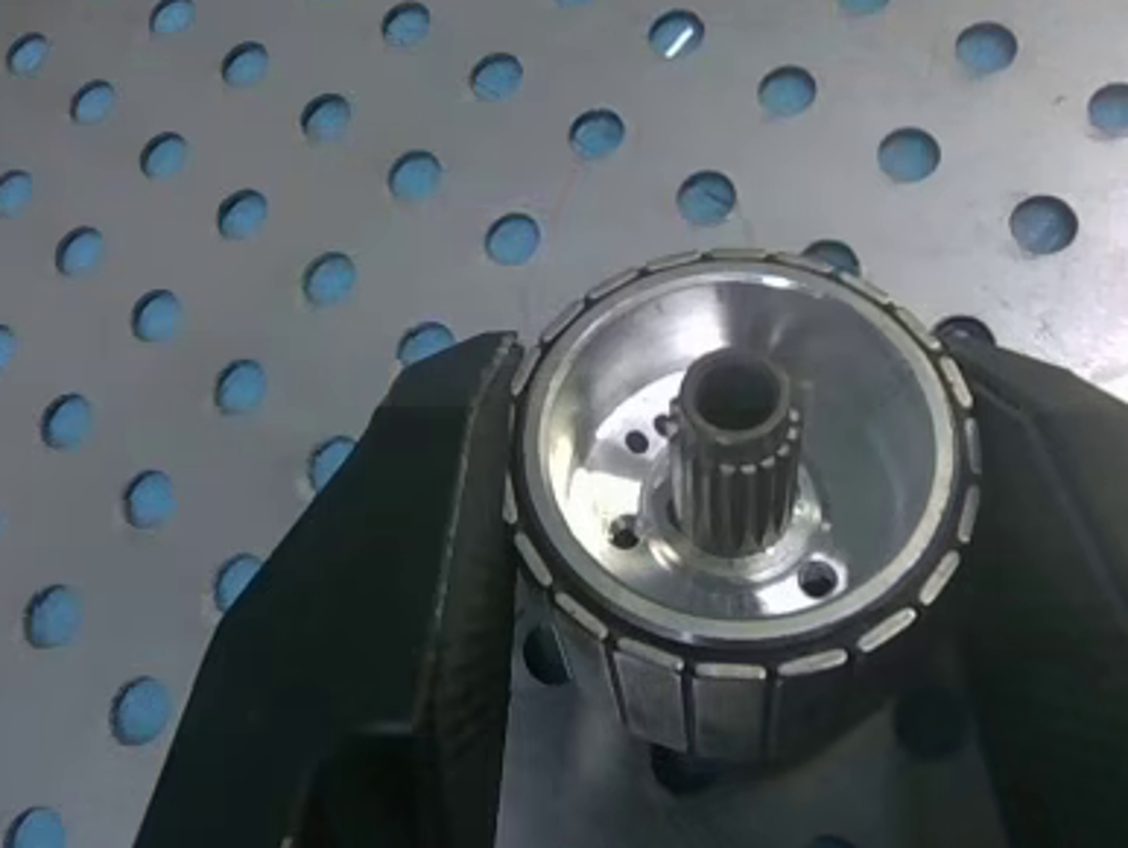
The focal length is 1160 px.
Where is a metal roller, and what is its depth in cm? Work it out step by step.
Location: (737, 498)
Edges: (518, 505), (971, 505)
Apparent size = 971 - 518 = 453 px
Physical size ≈ 3.6 cm
Depth = focal length × physical size / apparent size = 1160 × 3.6 / 453 = 9.2 cm
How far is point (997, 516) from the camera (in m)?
0.09
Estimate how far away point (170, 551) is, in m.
0.12
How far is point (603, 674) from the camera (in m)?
0.09
